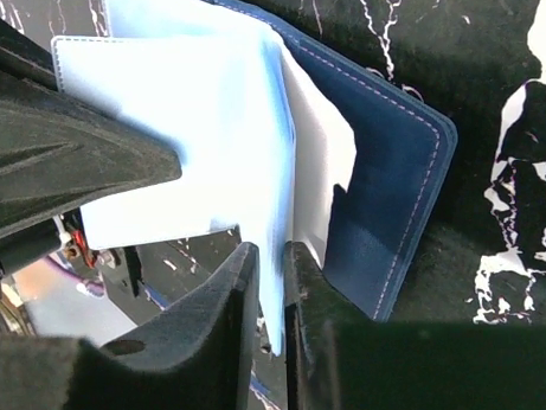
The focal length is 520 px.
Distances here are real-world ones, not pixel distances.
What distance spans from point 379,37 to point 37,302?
0.633 metres

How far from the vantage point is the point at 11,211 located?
0.176 metres

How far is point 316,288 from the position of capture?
0.104 metres

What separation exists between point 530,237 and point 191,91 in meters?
0.108

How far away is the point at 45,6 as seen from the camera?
28.1 cm

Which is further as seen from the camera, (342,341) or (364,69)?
(364,69)

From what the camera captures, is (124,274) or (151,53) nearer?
(151,53)

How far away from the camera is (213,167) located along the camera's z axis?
0.176m

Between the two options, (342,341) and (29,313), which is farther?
(29,313)

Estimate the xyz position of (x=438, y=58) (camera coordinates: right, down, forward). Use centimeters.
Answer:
(4.5, -3.9, 13.5)

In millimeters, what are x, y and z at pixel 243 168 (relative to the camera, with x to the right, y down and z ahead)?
(-10, -12, 175)

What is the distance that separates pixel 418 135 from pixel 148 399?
0.116 metres

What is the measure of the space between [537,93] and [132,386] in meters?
0.116

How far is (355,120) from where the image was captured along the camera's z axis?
6.18 inches

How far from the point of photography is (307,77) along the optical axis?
0.508 feet

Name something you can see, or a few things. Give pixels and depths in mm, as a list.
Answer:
- outer sleeve [182,127]: 166 mm

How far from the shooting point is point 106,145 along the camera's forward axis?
0.164 metres

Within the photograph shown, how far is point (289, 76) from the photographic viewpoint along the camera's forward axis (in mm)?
156
